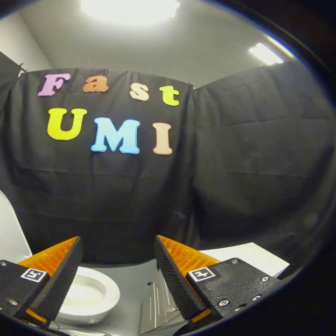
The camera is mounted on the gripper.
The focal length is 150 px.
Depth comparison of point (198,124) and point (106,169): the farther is point (198,124).
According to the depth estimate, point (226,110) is 104.0cm from the camera.
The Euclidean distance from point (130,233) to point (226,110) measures 132.2cm.
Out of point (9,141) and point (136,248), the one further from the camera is point (136,248).
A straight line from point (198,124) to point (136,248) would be 132.9cm long.
